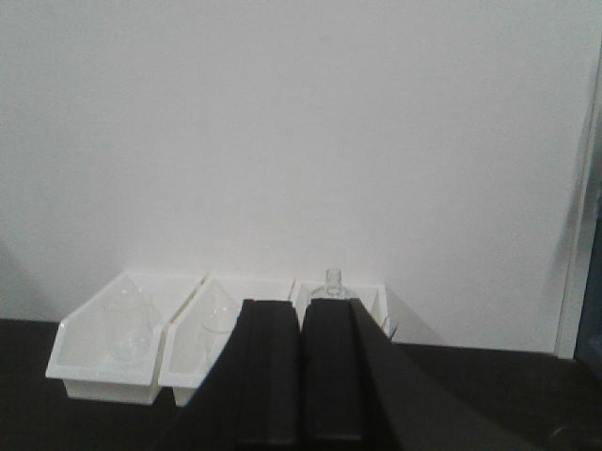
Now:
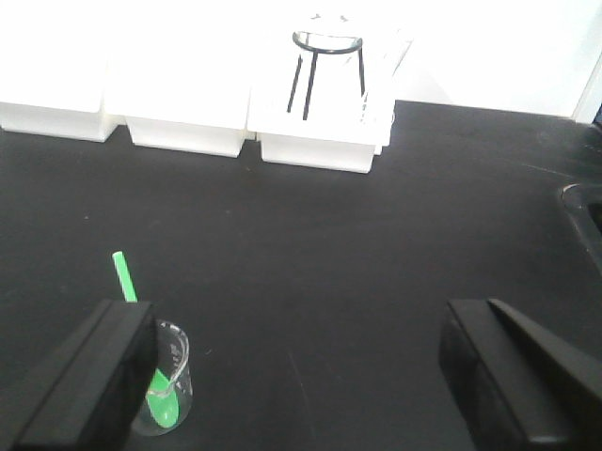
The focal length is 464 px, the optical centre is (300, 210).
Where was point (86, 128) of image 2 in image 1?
[139, 396]
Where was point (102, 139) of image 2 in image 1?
[151, 403]
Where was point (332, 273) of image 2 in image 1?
out of view
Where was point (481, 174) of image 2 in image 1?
hidden
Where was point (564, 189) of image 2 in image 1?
[554, 433]
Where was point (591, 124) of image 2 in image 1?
[572, 360]
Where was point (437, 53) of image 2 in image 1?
[426, 305]
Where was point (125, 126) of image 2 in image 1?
[169, 389]
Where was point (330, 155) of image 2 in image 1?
hidden
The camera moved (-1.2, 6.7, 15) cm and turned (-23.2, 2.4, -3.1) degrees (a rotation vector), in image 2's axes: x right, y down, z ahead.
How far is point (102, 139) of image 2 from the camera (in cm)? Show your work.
Same point in image 1: (151, 403)
Lens distortion: small
With the camera's turn undone = (151, 403) rotated by (23.2, -2.4, 3.1) degrees = (136, 198)
Parallax in y = 198 - 139 = 59 px
Pixels from centre = 198 - 210 = -12 px
Depth = (focal length * move down - pixels from centre * move ahead) / parallax = (464 * 6.7 - (-12) * 15) / 59 = (3108.8 - (-180)) / 59 = 3288.8 / 59 = 55.7 cm
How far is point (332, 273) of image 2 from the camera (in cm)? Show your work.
Same point in image 1: out of view, so can't triangulate
Depth by eye: about 42.2 cm
